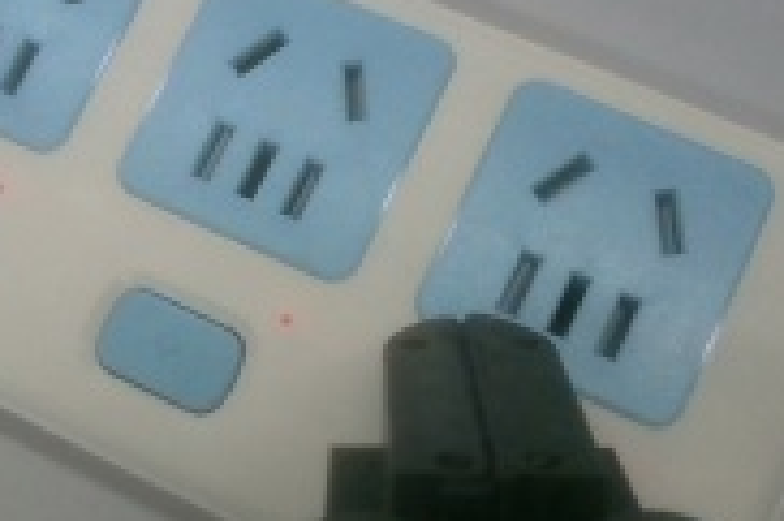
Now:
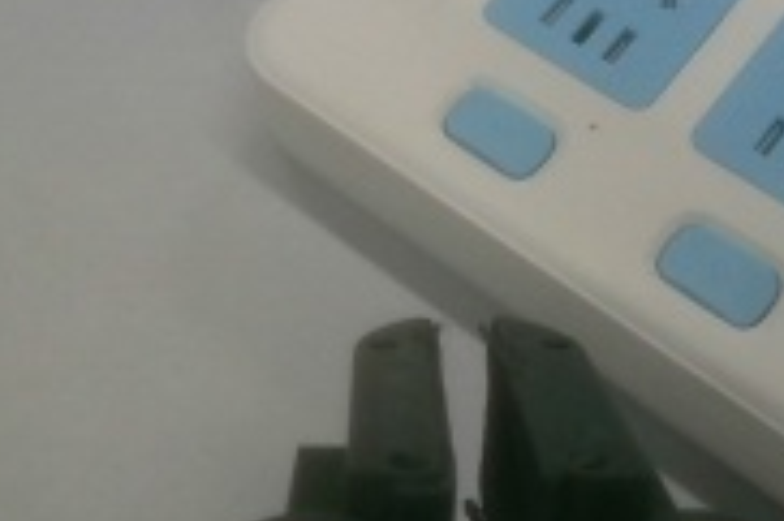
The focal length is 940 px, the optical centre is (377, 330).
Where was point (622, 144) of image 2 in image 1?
[38, 201]
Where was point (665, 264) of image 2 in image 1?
[106, 351]
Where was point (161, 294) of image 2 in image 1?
out of view
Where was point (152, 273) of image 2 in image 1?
out of view
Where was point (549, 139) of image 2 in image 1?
out of view
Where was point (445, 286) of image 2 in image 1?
out of view
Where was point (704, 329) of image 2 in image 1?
[159, 425]
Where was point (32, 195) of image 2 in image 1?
out of view
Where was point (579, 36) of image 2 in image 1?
out of view
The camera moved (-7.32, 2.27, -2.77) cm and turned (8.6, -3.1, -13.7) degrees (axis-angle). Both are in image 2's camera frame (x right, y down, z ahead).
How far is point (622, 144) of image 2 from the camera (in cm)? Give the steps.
Match in image 1: (38, 201)
Lens distortion: small
Without the rotation = (38, 201) rotated by (-8.6, 3.1, 13.7) degrees = (121, 275)
Parallax in x = 121 − 622 = -501 px
Pixels from centre = 121 − 377 = -256 px
Depth = (focal length × move right − pixels from centre × move ahead) / parallax = (940 × (-7.32) − (-256) × (-2.77)) / (-501) = (-6880.8 − 709.12) / (-501) = -7589.92 / (-501) = 15.1 cm
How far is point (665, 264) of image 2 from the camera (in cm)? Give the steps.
Match in image 1: (106, 351)
Lens distortion: small
Without the rotation = (106, 351) rotated by (-8.6, 3.1, 13.7) degrees = (144, 432)
Parallax in x = 144 − 665 = -521 px
Pixels from centre = 144 − 377 = -233 px
Depth = (focal length × move right − pixels from centre × move ahead) / parallax = (940 × (-7.32) − (-233) × (-2.77)) / (-521) = (-6880.8 − 645.41) / (-521) = -7526.21 / (-521) = 14.4 cm
